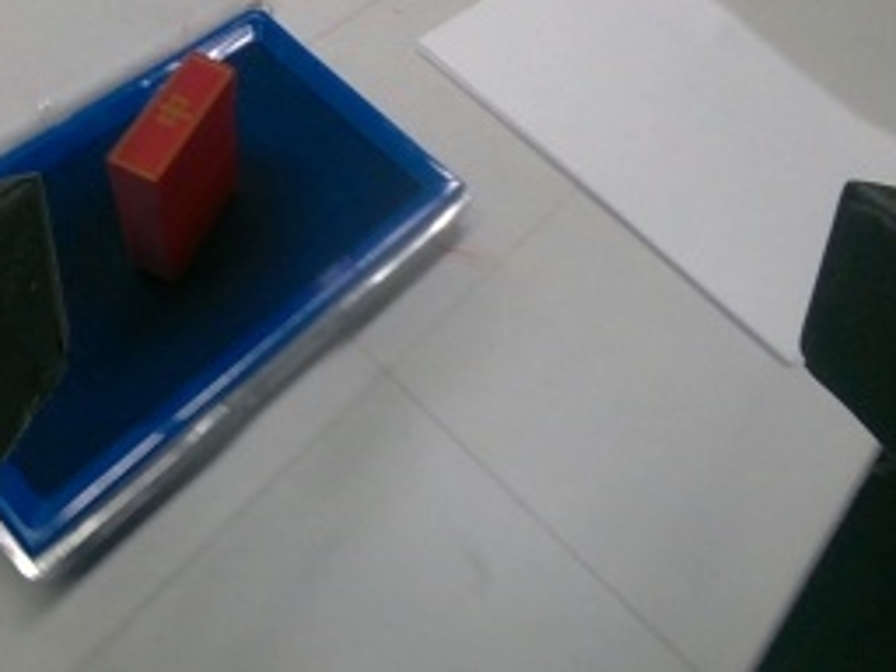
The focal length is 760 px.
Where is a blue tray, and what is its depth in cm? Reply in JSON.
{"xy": [187, 348], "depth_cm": 17.0}
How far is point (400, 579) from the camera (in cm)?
16.8
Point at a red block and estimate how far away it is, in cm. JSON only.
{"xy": [173, 159], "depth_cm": 14.4}
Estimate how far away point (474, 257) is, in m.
0.211
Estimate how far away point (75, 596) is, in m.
0.156
